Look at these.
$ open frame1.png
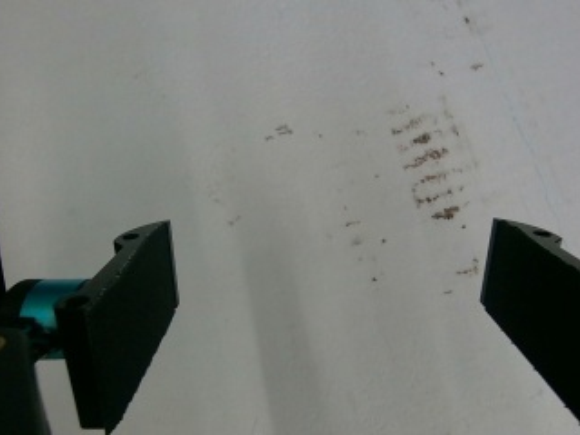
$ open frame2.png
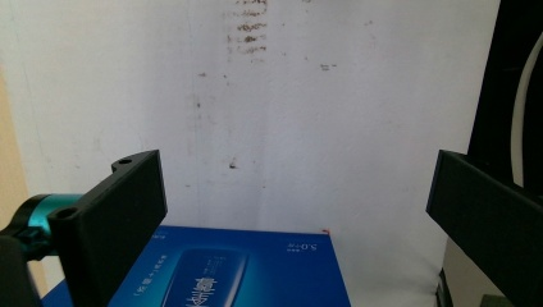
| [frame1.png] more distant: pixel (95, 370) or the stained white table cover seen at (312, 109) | the stained white table cover seen at (312, 109) |
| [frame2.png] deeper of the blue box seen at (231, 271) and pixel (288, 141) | pixel (288, 141) |
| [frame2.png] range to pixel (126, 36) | 281 millimeters |
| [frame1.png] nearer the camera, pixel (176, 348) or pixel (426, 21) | pixel (176, 348) |
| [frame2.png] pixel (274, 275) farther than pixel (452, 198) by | 169 millimeters |
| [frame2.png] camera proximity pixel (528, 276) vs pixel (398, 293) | pixel (528, 276) |
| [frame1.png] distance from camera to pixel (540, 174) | 231 millimeters |
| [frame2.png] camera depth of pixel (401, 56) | 279 millimeters |
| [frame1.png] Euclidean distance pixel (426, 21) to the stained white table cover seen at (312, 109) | 94 millimeters |
